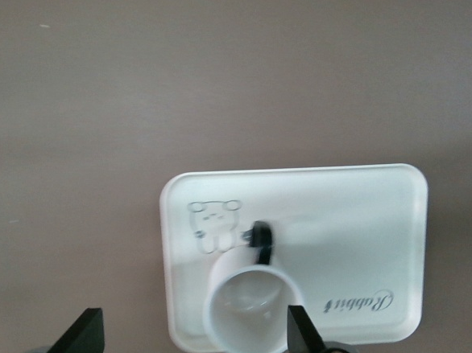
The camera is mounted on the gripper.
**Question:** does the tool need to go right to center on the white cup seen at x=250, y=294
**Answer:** Yes.

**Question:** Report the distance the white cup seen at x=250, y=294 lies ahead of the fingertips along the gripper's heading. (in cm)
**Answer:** About 20.6 cm.

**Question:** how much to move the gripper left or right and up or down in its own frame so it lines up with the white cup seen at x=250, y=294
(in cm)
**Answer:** Right by 5.1 cm and down by 7.6 cm.

